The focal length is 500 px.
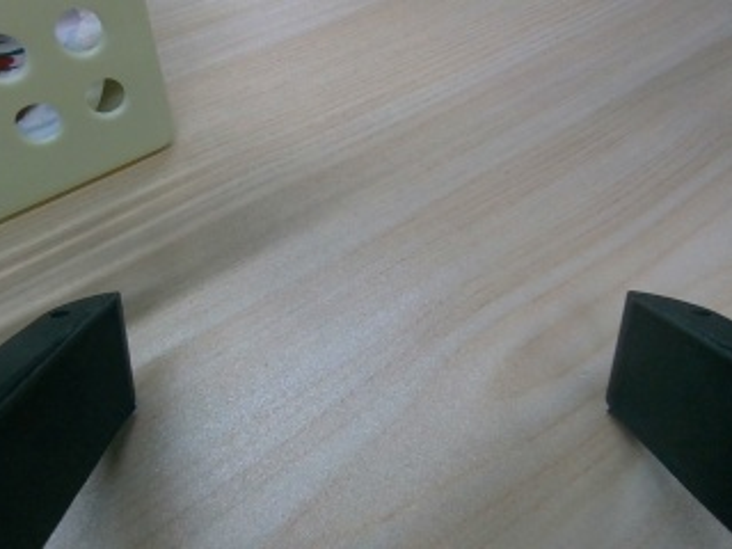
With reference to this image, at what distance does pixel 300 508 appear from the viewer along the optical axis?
85 millimetres

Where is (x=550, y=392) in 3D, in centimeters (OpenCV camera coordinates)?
(3.6, 2.3, 10.0)

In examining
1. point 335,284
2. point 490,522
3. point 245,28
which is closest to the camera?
point 490,522

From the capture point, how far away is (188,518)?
3.24 inches

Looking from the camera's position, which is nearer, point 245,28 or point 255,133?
point 255,133

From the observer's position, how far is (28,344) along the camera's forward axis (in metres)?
0.061

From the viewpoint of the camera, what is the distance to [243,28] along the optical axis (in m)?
0.161

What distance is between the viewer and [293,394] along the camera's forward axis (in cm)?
9.6

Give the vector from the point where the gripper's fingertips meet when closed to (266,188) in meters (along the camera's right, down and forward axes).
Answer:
(-0.026, -0.029, 0.010)

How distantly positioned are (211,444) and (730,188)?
0.141 metres

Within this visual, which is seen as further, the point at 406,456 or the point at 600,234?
the point at 600,234

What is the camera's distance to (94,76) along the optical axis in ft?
0.328

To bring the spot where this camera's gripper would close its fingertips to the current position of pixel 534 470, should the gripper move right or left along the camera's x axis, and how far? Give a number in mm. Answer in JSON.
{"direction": "right", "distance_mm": 29}

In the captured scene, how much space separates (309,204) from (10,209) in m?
0.070

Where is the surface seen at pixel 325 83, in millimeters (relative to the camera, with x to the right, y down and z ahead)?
(-12, -57, 148)

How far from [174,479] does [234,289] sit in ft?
0.131

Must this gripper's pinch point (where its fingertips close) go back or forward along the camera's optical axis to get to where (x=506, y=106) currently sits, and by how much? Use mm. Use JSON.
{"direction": "forward", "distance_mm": 33}

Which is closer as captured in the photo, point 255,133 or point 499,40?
point 255,133

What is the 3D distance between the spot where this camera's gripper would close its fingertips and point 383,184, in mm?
34

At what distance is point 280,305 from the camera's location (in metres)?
0.106

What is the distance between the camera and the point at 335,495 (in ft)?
0.284

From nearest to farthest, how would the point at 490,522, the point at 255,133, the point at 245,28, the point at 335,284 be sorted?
the point at 490,522 < the point at 335,284 < the point at 255,133 < the point at 245,28

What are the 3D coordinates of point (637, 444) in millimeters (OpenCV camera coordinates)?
(50, 32, 96)

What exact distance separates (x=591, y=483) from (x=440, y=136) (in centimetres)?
9.1

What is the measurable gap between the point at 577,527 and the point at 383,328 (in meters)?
0.049

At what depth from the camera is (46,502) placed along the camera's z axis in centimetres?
5.8

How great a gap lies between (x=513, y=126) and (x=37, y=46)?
0.116 meters
